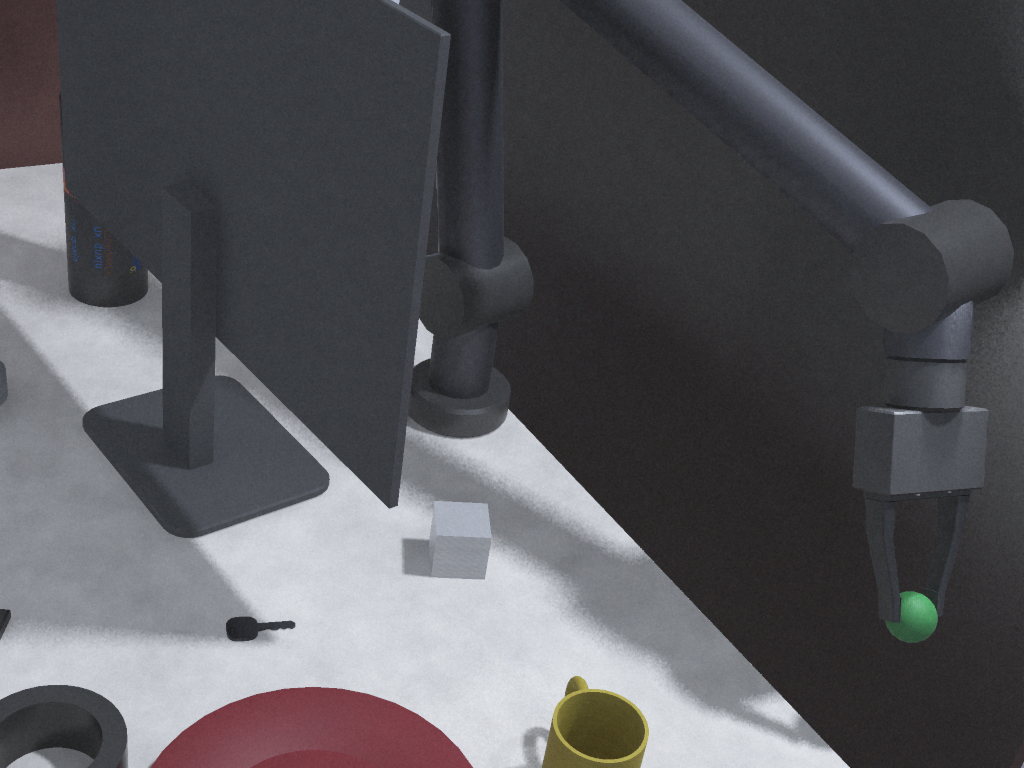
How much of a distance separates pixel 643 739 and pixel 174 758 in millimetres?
342

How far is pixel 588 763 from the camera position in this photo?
954mm

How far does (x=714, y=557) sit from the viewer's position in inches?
61.47

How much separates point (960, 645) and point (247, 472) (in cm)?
69.0

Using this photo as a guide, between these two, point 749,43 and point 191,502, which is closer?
point 191,502

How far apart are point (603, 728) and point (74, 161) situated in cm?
79.6

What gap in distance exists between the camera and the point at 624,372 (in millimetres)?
1648

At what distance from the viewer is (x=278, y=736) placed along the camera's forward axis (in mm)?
1023

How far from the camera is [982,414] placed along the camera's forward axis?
104.9cm

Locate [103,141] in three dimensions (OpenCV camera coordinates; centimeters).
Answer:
(-39.6, -23.5, 130.9)

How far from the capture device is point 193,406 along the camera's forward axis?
123.9 centimetres

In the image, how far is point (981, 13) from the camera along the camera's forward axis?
1112 mm

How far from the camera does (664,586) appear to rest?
4.079 feet

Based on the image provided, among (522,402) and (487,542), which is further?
(522,402)

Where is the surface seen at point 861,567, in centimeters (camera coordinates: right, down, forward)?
(35.1, 18.4, 135.5)

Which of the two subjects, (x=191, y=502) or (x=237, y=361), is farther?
(x=237, y=361)

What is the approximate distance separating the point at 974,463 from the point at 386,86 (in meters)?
0.536
